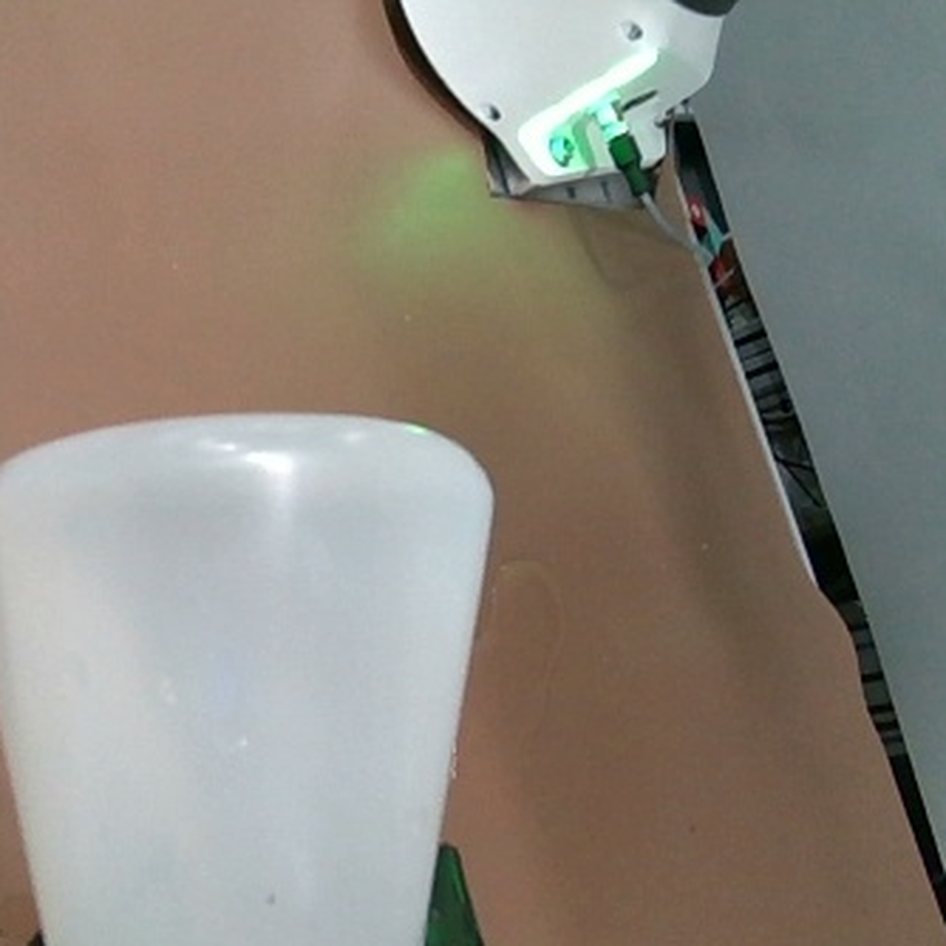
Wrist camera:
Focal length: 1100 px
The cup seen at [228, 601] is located 2.8 inches from the end effector's fingertips.
